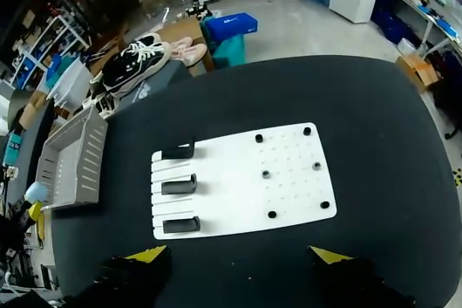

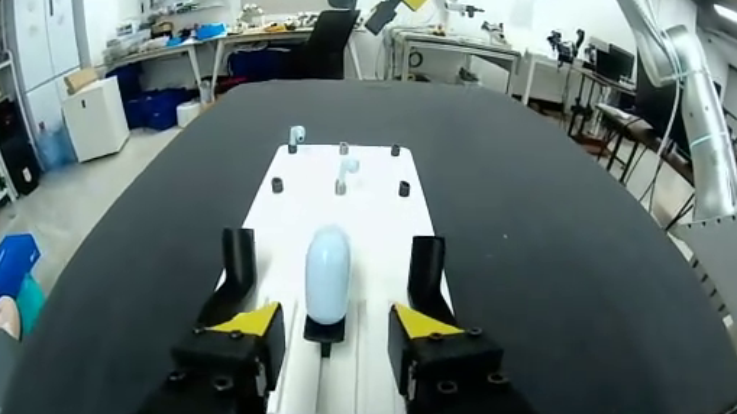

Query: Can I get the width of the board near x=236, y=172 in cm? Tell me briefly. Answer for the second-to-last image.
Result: Around 15.9 centimeters, I'd say.
